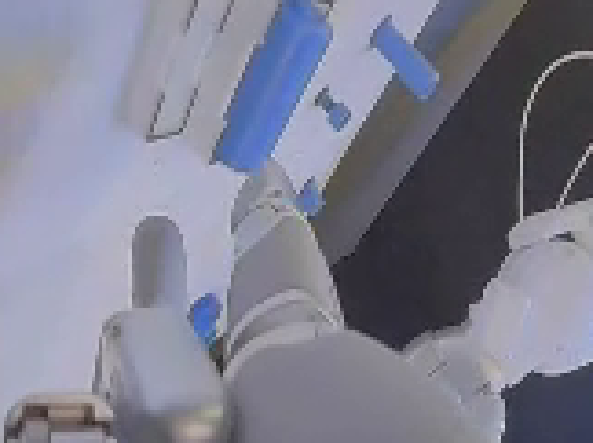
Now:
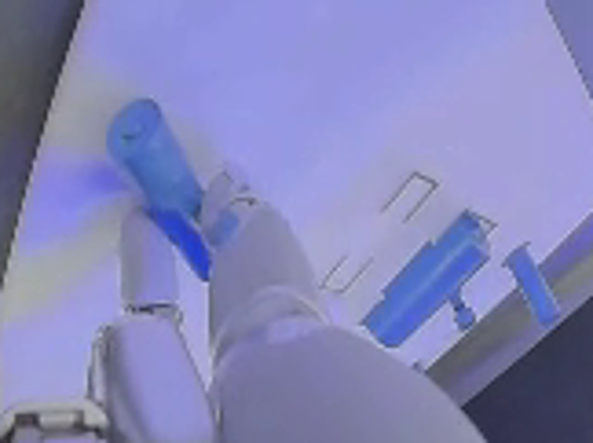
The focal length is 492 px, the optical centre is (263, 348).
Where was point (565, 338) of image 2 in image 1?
[466, 107]
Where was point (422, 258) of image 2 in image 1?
[256, 62]
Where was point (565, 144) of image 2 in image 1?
out of view
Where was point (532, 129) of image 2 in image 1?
out of view
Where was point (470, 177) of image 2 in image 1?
out of view
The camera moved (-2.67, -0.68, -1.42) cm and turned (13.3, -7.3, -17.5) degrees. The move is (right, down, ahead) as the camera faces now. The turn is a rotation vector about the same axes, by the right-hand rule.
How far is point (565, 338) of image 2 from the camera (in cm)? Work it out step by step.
Same point in image 1: (466, 107)
Lens distortion: too large to triangulate
Depth by eye ≈ 71.2 cm
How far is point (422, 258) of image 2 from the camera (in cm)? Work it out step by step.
Same point in image 1: (256, 62)
Lens distortion: too large to triangulate
Depth by eye ≈ 19.5 cm
